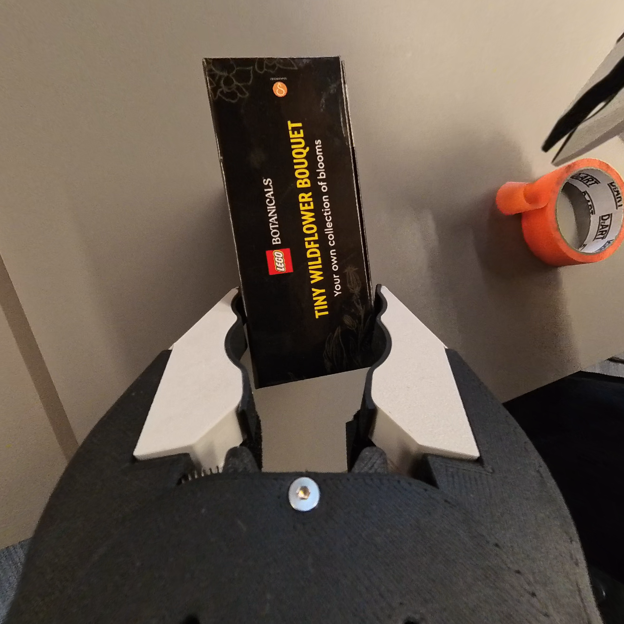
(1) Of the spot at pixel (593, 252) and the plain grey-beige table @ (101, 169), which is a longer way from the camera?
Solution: the spot at pixel (593, 252)
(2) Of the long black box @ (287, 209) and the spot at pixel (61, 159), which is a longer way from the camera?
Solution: the spot at pixel (61, 159)
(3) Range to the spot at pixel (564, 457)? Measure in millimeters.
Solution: about 243 millimeters
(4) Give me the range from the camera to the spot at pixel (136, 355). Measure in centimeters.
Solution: about 20.3 centimeters
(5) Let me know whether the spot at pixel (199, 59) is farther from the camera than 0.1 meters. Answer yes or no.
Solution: yes
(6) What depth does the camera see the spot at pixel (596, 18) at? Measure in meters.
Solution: about 0.266 meters
